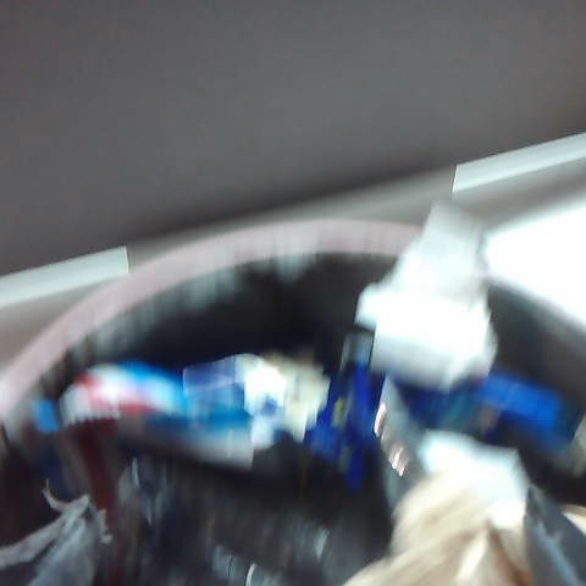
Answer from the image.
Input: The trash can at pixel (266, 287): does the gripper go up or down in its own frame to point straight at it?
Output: down
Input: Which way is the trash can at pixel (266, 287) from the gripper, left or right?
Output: left
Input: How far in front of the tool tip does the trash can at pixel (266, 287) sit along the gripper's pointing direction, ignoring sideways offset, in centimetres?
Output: 14.8
